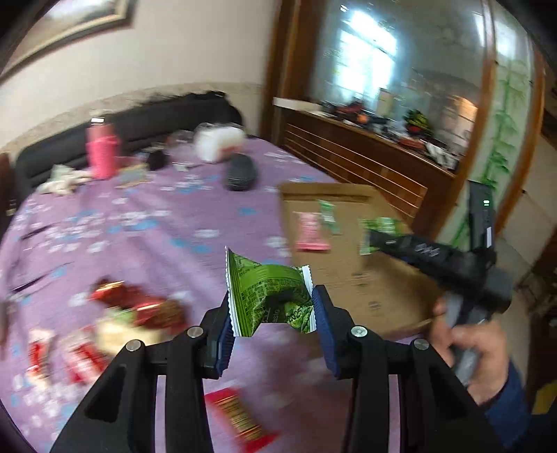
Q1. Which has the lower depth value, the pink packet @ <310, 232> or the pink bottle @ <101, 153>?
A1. pink packet

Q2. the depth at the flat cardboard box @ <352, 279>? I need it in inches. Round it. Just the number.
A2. 11

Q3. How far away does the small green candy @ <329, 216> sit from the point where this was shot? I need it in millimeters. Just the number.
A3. 350

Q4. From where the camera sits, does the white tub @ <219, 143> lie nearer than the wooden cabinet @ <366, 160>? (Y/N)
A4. Y.

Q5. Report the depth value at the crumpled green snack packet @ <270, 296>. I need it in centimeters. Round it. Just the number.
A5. 10

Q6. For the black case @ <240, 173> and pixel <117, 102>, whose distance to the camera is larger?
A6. pixel <117, 102>

